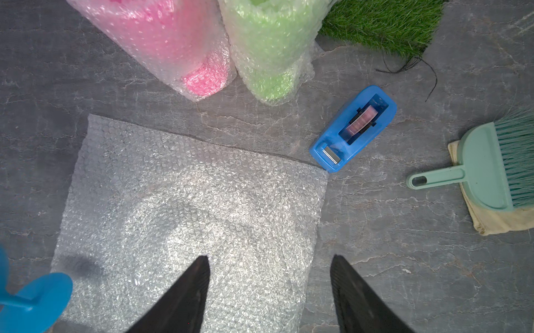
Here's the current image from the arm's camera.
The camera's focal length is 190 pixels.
gripper line to the blue tape dispenser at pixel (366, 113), vertical (wrist cam):
Up: 33 mm.
the mint-green hand brush sideways correction:
Right: 313 mm.
the blue tape dispenser left or right of hand:
Right.
the mint-green hand brush distance from viewpoint:
270 mm.
